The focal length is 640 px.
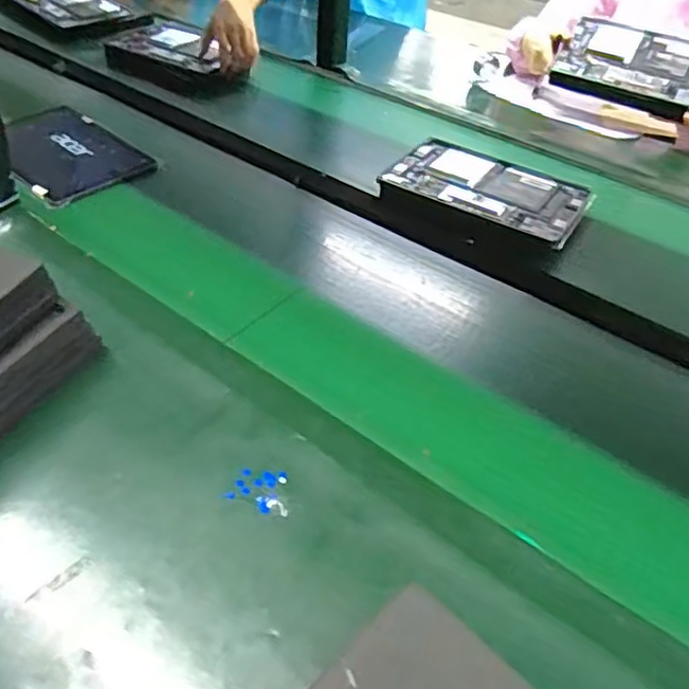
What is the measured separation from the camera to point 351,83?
114.3 cm

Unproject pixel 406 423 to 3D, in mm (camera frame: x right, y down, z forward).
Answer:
(57, 73, 597)

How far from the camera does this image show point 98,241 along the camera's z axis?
76.9 centimetres

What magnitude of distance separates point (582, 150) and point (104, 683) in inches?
41.46

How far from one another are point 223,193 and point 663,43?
2.637 ft

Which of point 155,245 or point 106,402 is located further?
point 155,245

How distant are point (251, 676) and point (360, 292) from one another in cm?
41.5

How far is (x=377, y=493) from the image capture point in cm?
53.4

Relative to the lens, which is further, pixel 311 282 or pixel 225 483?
pixel 311 282

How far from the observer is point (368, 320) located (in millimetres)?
704

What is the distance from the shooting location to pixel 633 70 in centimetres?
108.2

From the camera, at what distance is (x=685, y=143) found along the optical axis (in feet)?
3.675

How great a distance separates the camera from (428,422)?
602mm

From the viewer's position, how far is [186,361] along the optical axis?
24.37 inches

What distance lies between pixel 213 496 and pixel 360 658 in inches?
7.97

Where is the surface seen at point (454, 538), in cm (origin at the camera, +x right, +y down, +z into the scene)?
(8.5, 15.0, 50.9)

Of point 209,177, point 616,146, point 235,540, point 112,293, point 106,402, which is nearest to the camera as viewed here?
point 235,540

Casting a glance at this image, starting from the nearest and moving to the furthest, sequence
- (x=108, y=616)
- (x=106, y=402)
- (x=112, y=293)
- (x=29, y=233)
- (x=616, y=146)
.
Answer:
(x=108, y=616), (x=106, y=402), (x=112, y=293), (x=29, y=233), (x=616, y=146)

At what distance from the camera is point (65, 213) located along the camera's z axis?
806mm

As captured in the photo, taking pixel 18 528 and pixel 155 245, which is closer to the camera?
pixel 18 528

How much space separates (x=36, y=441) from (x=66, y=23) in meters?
1.000

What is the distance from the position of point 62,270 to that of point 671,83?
0.987 metres

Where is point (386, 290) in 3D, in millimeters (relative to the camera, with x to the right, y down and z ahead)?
(48, -62, 736)
